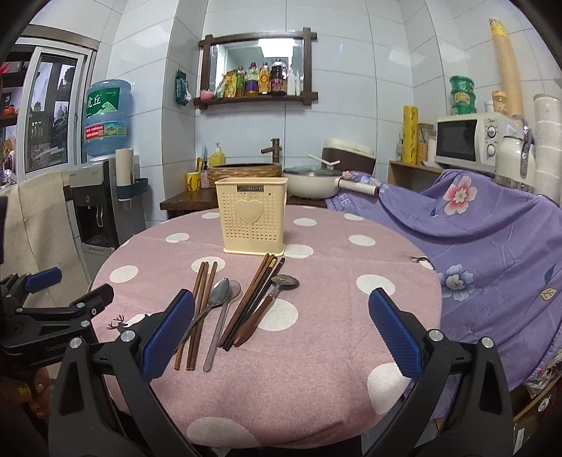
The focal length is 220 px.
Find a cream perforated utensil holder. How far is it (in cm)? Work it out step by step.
Pixel: (250, 204)
Edge pixels: (220, 214), (284, 216)
Size in pixels = √((284 - 220)² + (216 - 214)²) = 64 px
Actual size ≈ 13.2 cm
Distance from the camera = focal length · actual size / size in pixels = 220 · 13.2 / 64 = 45.4 cm
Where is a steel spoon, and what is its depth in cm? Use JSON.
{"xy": [235, 286], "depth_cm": 34.3}
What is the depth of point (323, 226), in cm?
63.0
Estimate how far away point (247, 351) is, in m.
0.222
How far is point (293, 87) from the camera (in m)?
1.080
